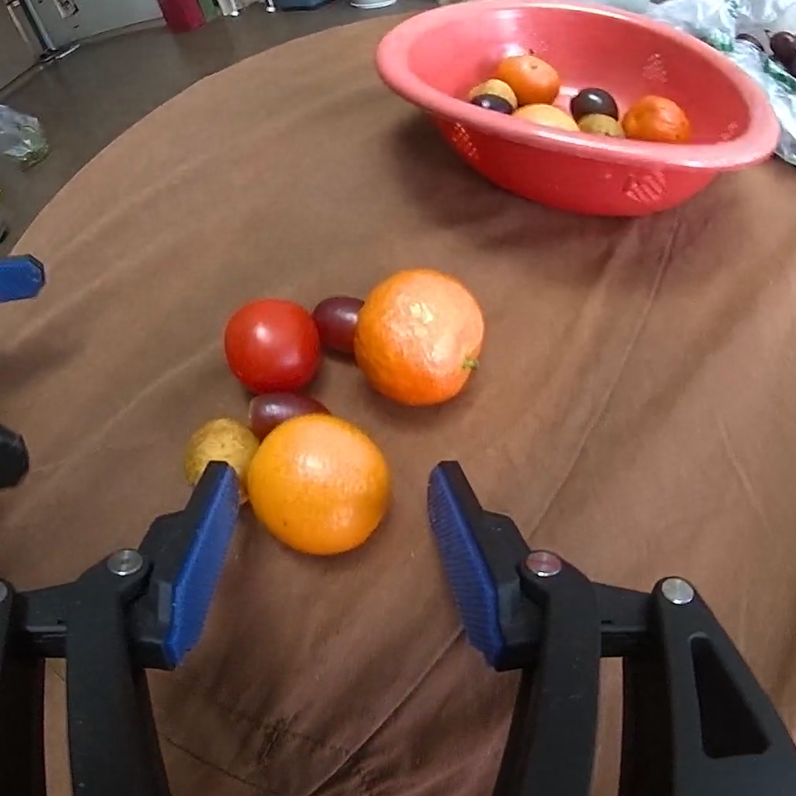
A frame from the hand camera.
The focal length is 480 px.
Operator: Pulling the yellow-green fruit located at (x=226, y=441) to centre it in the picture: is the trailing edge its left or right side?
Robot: left
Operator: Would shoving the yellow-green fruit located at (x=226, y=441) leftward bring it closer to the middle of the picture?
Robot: no
